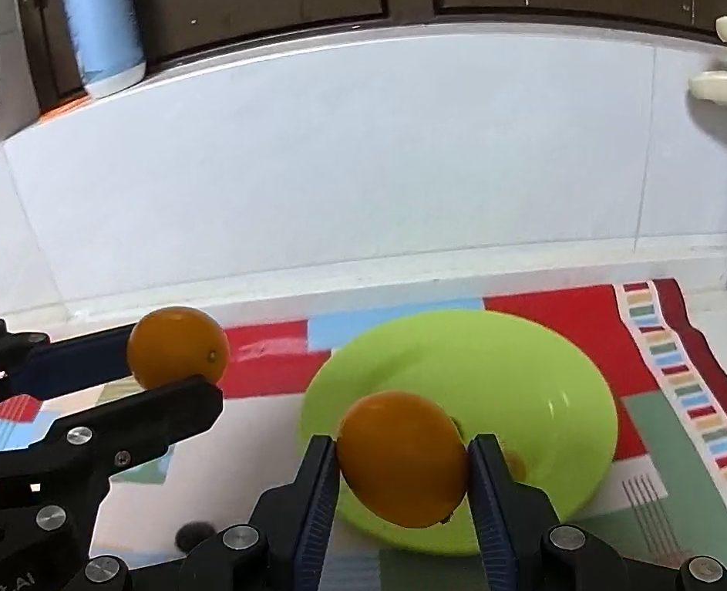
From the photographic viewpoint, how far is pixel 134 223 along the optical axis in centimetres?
39.5

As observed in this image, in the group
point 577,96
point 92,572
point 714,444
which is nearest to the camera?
point 92,572

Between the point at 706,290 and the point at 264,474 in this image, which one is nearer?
the point at 264,474

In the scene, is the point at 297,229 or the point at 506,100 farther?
the point at 297,229

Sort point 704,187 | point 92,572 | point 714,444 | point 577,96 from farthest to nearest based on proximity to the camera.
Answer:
point 704,187 → point 577,96 → point 714,444 → point 92,572

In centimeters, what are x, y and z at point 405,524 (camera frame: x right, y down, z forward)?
(1.0, 5.9, 11.3)

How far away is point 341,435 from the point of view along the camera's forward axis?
0.382ft

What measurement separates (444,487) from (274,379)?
295 millimetres

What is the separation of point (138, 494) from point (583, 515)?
30.7cm

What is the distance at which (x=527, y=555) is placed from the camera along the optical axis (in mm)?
70

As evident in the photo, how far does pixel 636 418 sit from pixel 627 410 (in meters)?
0.01

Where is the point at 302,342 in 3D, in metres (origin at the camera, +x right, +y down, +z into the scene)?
(-0.053, 0.040, 0.410)

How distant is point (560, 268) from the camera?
0.40 meters

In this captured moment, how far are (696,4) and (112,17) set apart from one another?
1.760 ft

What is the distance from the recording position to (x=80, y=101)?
1.176ft

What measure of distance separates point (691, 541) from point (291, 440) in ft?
0.93

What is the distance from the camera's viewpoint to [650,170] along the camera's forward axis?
1.178ft

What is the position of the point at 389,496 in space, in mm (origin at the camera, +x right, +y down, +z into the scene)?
(6, 49, 109)

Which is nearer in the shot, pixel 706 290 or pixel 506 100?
pixel 506 100

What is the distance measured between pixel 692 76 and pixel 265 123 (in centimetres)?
35.4

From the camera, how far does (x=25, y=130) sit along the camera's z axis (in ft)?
1.13

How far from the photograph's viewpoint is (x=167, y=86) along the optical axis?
33.0 cm

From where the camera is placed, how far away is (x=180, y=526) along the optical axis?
0.908ft
